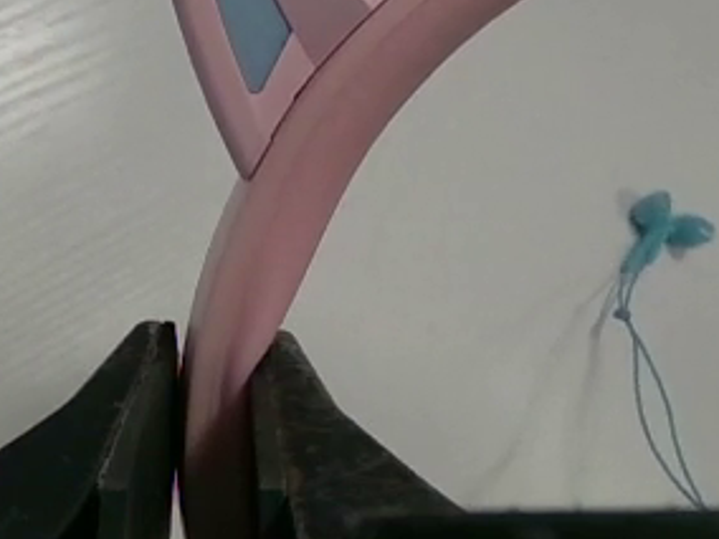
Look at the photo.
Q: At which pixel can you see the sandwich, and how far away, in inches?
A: no sandwich in view
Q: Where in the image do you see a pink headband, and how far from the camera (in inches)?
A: (x=446, y=24), 5.1 inches
